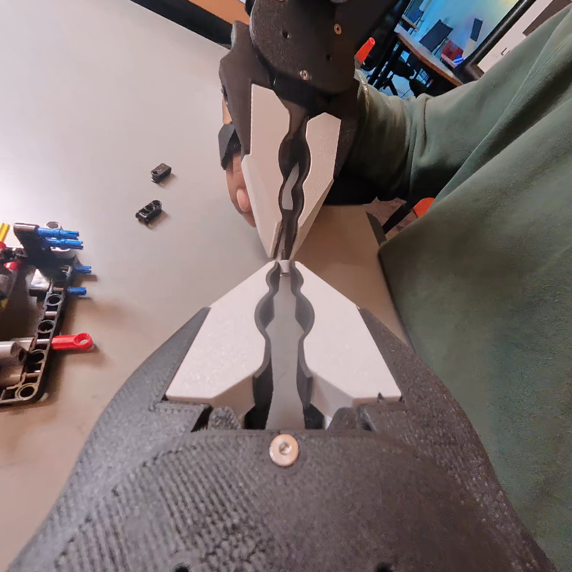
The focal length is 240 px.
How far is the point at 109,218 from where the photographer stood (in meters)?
0.182

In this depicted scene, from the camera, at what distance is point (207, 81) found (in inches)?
13.68

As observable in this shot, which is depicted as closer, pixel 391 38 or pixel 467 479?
pixel 467 479

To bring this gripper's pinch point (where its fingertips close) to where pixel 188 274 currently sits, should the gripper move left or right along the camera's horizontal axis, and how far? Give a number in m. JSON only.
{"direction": "left", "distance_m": 0.076}

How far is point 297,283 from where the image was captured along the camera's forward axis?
0.118 meters

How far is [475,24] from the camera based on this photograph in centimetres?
359.3

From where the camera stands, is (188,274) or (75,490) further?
(188,274)

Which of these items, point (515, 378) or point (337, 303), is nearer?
point (337, 303)

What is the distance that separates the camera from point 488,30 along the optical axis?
348.5 centimetres

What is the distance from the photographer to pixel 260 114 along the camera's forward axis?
14.6 centimetres

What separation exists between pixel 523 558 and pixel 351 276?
0.233 metres

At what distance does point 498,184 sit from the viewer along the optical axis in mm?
207

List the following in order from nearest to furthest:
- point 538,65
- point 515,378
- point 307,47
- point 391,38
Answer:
point 307,47 < point 515,378 < point 538,65 < point 391,38

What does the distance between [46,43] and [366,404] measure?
0.435 metres

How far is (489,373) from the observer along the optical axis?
185 millimetres

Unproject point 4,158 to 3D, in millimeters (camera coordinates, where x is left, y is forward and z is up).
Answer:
(202, 172, 91)

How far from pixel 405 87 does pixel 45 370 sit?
181.77 inches

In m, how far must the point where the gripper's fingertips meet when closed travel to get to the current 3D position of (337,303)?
0.062

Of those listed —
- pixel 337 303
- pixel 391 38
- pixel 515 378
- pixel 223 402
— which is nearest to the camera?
pixel 223 402

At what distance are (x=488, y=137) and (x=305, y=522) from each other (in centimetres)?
33.8

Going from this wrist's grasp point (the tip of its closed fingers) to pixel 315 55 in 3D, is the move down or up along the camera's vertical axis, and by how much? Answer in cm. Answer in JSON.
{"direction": "up", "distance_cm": 13.1}

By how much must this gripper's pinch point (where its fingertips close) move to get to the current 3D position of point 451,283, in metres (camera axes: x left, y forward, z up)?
(-0.151, 0.067, -0.012)

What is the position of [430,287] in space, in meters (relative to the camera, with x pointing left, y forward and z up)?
(-0.140, 0.234, -0.002)

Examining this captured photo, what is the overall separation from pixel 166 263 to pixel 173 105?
230mm

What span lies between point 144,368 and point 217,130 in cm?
31.9

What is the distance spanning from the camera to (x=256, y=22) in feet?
0.448

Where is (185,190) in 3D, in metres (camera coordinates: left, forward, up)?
(0.095, 0.228, 0.090)
